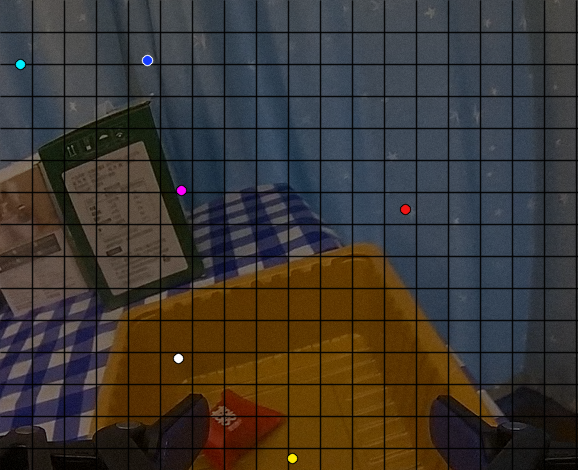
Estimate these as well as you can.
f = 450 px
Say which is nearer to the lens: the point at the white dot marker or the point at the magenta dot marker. point at the white dot marker
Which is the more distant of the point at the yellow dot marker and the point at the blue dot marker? point at the blue dot marker
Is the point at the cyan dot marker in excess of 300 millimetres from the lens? yes
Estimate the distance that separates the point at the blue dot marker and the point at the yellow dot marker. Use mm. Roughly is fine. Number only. 667
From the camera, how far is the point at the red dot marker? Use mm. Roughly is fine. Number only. 810
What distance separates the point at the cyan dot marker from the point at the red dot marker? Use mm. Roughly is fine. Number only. 783
